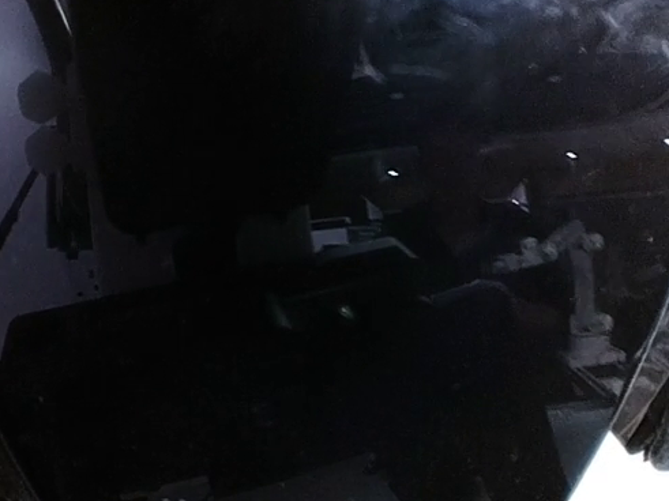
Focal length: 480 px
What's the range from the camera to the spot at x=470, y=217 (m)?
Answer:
0.046
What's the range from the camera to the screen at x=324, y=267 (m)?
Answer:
0.048
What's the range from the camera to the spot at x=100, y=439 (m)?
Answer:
0.053
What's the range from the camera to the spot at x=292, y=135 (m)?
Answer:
0.043
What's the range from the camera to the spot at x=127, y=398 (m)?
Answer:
0.051
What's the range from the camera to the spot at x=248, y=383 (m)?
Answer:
0.051
